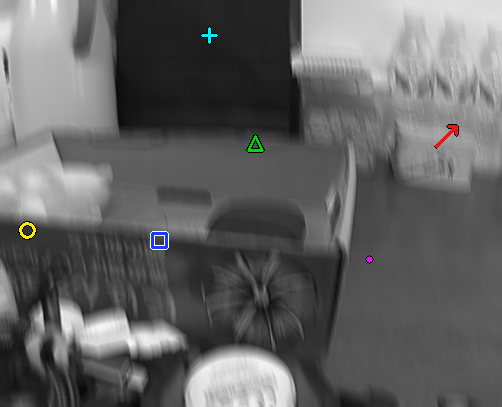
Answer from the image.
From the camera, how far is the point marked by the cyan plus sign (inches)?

about 22.8 in

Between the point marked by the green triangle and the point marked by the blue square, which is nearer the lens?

the point marked by the blue square

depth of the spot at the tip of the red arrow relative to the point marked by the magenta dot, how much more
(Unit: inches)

about 9.5 in

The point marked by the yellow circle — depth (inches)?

about 9.4 in

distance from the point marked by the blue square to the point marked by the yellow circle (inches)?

about 3.3 in

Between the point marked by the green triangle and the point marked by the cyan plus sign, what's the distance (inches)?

about 9.3 in

